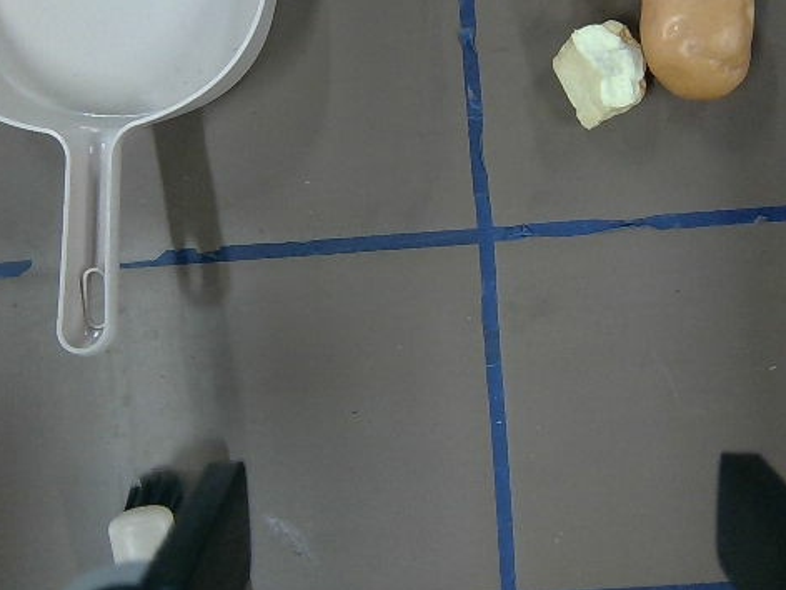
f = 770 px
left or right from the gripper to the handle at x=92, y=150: left
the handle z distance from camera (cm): 45
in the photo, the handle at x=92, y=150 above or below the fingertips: above
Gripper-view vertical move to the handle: up
